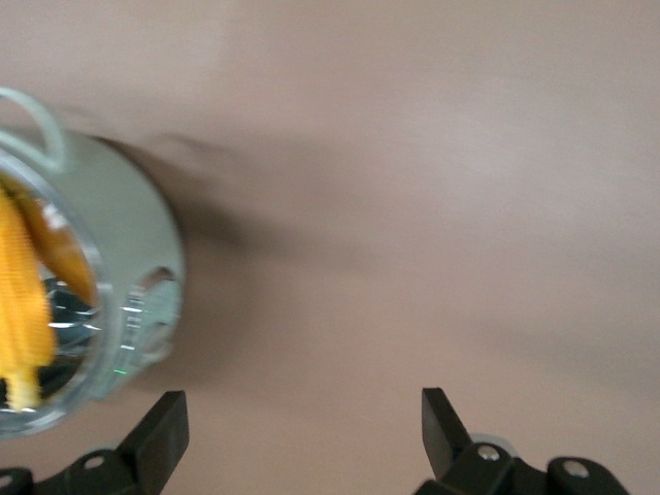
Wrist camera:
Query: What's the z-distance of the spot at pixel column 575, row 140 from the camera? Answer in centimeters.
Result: Approximately 35 cm.
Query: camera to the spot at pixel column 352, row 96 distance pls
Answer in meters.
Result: That's 0.36 m.
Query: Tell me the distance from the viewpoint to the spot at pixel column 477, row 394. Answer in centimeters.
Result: Its depth is about 42 cm.
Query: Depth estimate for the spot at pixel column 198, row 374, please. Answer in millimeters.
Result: I'd say 446 mm.
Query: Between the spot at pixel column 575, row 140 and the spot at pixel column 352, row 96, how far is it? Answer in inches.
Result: I'd say 8 in.
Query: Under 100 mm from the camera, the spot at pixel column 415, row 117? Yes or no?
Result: no
